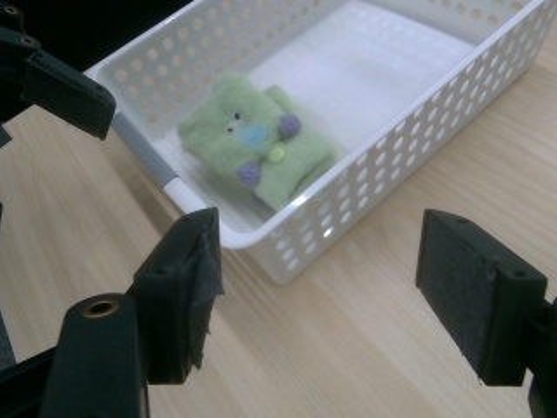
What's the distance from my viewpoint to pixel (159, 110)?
Roughly 33 cm.
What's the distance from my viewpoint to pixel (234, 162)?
Roughly 26 cm.
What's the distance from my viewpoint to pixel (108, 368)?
Roughly 5 cm.
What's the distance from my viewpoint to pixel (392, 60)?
Roughly 33 cm.
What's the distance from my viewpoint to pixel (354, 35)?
Roughly 36 cm.
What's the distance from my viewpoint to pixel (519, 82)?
Roughly 29 cm.
